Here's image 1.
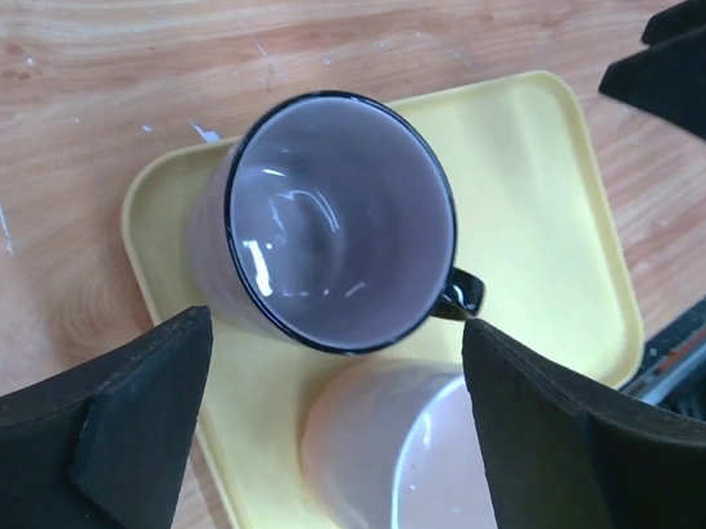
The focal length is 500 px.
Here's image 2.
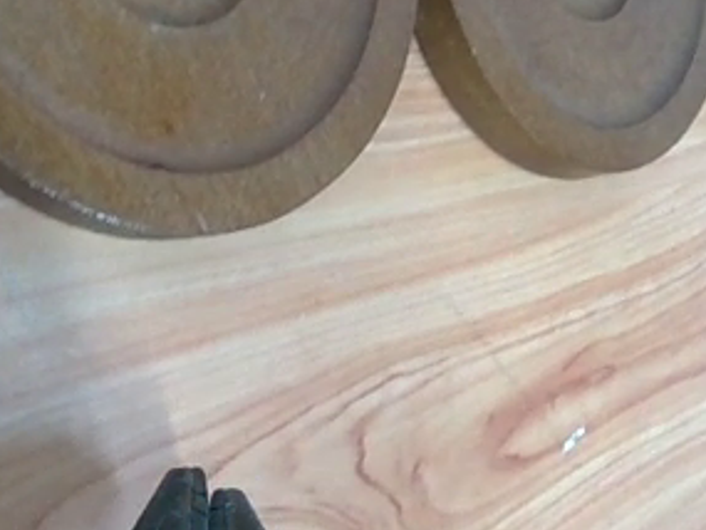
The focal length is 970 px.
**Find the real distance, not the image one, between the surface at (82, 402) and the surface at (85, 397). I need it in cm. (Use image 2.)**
0.1

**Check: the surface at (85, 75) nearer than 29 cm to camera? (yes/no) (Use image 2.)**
yes

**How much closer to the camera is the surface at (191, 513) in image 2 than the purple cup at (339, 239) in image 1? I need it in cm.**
13.0

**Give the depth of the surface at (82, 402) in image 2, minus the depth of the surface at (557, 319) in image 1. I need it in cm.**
-18.2

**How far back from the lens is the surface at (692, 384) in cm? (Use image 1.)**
41.3

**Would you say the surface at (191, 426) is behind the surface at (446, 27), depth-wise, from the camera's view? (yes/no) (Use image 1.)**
no

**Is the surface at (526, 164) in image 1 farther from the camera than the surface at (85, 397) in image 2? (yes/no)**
yes

